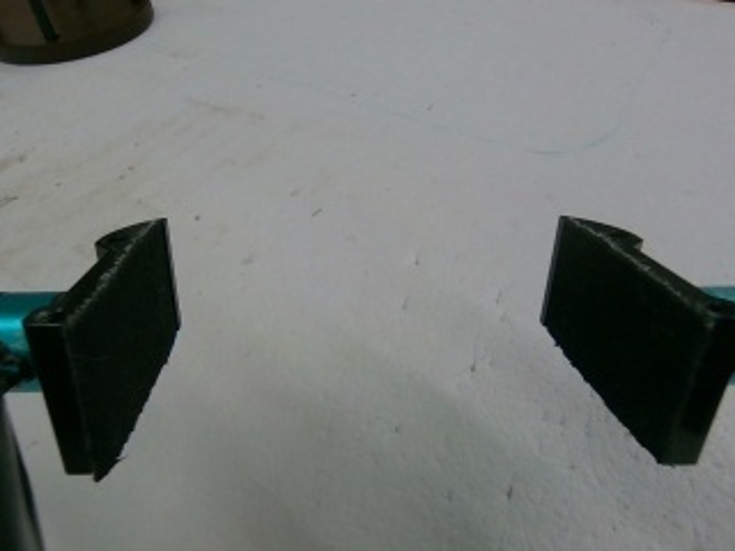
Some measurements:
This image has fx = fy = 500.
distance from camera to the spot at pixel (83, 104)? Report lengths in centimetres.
24 cm
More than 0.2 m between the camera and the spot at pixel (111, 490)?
no
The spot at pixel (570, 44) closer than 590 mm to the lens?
yes
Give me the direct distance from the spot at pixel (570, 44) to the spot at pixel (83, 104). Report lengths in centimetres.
26 cm
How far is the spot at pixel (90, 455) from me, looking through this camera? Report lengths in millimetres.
68 mm
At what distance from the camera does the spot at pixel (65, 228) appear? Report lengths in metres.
0.18 m
